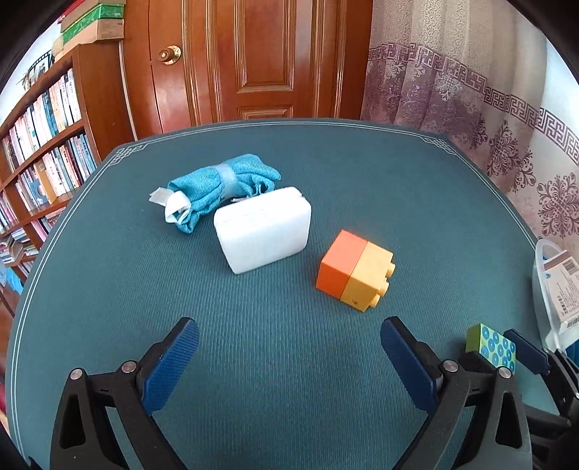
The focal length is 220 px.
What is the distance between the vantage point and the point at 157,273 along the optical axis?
0.511ft

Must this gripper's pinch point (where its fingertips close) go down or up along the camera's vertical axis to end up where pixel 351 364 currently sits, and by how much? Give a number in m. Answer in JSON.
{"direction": "down", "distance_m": 0.032}

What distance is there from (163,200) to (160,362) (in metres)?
0.129

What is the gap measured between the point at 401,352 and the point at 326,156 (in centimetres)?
25.5

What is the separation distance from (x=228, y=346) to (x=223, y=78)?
770mm

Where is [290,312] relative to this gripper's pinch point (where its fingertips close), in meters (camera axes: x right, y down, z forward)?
(0.000, 0.003, 0.011)

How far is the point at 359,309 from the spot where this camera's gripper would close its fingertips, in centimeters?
4.7

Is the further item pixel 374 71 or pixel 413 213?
pixel 374 71

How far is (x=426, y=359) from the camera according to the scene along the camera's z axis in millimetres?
70

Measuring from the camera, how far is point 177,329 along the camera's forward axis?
0.091 metres

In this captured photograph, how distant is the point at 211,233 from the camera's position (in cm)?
18.3

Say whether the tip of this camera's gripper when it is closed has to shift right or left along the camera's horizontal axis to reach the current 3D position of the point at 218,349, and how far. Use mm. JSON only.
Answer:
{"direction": "left", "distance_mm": 45}

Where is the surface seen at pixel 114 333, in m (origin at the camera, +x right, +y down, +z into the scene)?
(-0.133, 0.060, 0.120)

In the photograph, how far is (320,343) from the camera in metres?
0.129

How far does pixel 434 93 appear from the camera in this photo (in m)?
0.312

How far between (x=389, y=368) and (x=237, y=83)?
0.804 m

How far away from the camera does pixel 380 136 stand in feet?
1.103

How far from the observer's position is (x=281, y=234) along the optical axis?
0.144 metres

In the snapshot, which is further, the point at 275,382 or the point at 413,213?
the point at 413,213

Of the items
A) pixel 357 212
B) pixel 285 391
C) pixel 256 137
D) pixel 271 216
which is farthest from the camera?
pixel 256 137

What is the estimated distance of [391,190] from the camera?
0.231m

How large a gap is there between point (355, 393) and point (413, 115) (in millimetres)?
521

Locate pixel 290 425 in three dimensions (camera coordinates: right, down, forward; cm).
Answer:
(-0.1, 9.5, 9.7)

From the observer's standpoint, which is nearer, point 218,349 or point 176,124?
point 218,349

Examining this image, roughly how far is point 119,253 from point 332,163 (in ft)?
0.858

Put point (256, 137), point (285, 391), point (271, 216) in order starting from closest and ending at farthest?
1. point (285, 391)
2. point (271, 216)
3. point (256, 137)

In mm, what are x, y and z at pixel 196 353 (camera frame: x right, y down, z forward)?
(-59, 62, 121)
